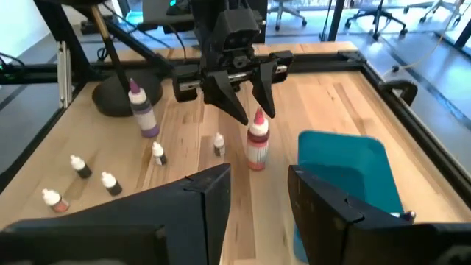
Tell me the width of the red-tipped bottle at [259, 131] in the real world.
31 millimeters.

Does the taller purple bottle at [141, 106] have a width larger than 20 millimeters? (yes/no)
Yes.

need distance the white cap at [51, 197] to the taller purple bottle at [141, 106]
188 millimeters.

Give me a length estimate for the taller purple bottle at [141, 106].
115 millimeters.

